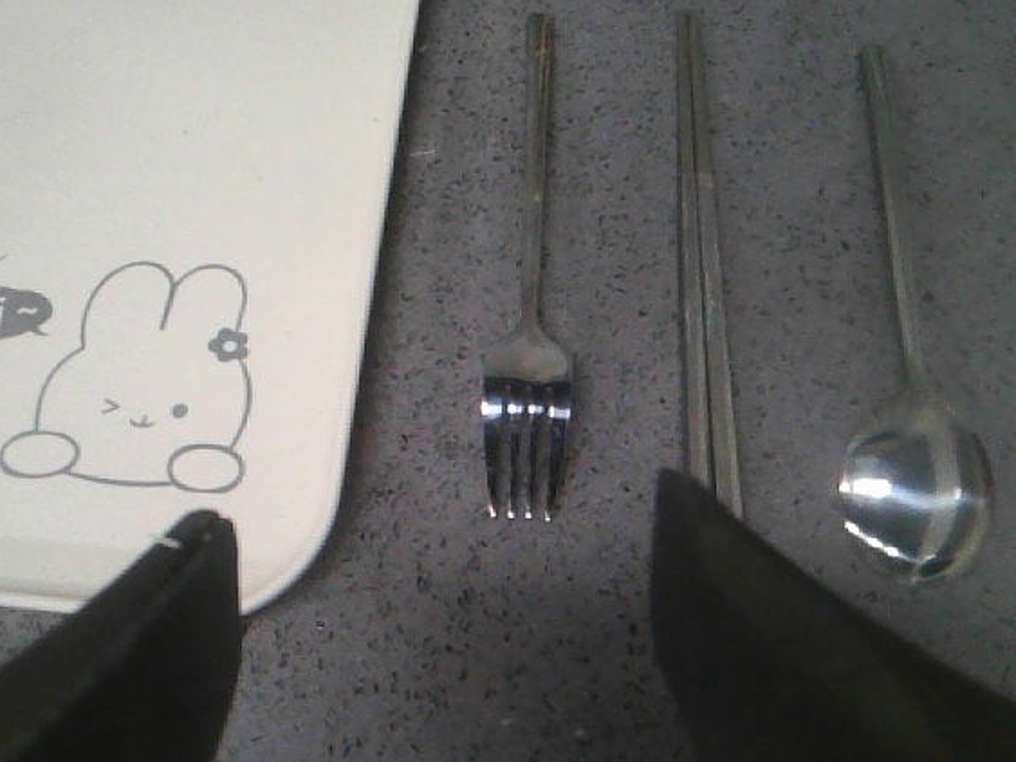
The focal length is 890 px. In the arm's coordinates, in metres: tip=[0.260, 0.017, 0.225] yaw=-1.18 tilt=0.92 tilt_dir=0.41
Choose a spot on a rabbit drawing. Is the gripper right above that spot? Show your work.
Rabbit drawing: pixel (147, 407)
Going straight down, the gripper lands at: (471, 709)
Gap right in the image ≈ -0.087 m
Gap up in the image ≈ 0.079 m
Image right, in the arm's axes = (cos(yaw), sin(yaw)) = (cos(-1.18), sin(-1.18)) = (0.381, -0.925)
Image up, in the arm's axes = (-sin(yaw), cos(yaw)) = (0.925, 0.381)
Move = gap right * image right + gap up * image up = -0.087 * (0.381, -0.925) + 0.079 * (0.925, 0.381) = (0.040, 0.111) m
Target = tip + move = (0.260, 0.017) + (0.040, 0.111) = (0.300, 0.128) m
Distance to move = sqrt(0.040^2 + 0.111^2) = 0.118 m
Lined up (within 0.02 m)? 0.118 >= 0.02, so no
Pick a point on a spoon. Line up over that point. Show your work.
Spoon: pixel (917, 472)
Going straight down, the gripper lands at: (471, 709)
Gap right in the image ≈ 0.119 m
Gap up in the image ≈ 0.055 m
Image right, in the arm's axes = (cos(yaw), sin(yaw)) = (cos(-1.18), sin(-1.18)) = (0.381, -0.925)
Image up, in the arm's axes = (-sin(yaw), cos(yaw)) = (0.925, 0.381)
Move = gap right * image right + gap up * image up = 0.119 * (0.381, -0.925) + 0.055 * (0.925, 0.381) = (0.096, -0.089) m
Target = tip + move = (0.260, 0.017) + (0.096, -0.089) = (0.356, -0.072) m
Distance to move = sqrt(0.096^2 + (-0.089)^2) = 0.131 m
Lined up before the move (within 0.02 m)? 0.131 >= 0.02, so no
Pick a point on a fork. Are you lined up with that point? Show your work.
Fork: pixel (524, 407)
Going straight down, the gripper lands at: (471, 709)
Gap right in the image ≈ 0.018 m
Gap up in the image ≈ 0.075 m
Image right, in the arm's axes = (cos(yaw), sin(yaw)) = (cos(-1.18), sin(-1.18)) = (0.381, -0.925)
Image up, in the arm's axes = (-sin(yaw), cos(yaw)) = (0.925, 0.381)
Move = gap right * image right + gap up * image up = 0.018 * (0.381, -0.925) + 0.075 * (0.925, 0.381) = (0.076, 0.012) m
Target = tip + move = (0.260, 0.017) + (0.076, 0.012) = (0.336, 0.029) m
Distance to move = sqrt(0.076^2 + 0.012^2) = 0.077 m
Lined up (within 0.02 m)? 0.077 >= 0.02, so no
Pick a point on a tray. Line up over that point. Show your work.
Tray: pixel (132, 114)
Going straight down, the gripper lands at: (471, 709)
Gap right in the image ≈ -0.107 m
Gap up in the image ≈ 0.188 m
Image right, in the arm's axes = (cos(yaw), sin(yaw)) = (cos(-1.18), sin(-1.18)) = (0.381, -0.925)
Image up, in the arm's axes = (-sin(yaw), cos(yaw)) = (0.925, 0.381)
Move = gap right * image right + gap up * image up = -0.107 * (0.381, -0.925) + 0.188 * (0.925, 0.381) = (0.133, 0.171) m
Target = tip + move = (0.260, 0.017) + (0.133, 0.171) = (0.393, 0.188) m
Distance to move = sqrt(0.133^2 + 0.171^2) = 0.217 m
Lined up before the move (within 0.02 m)? 0.217 >= 0.02, so no
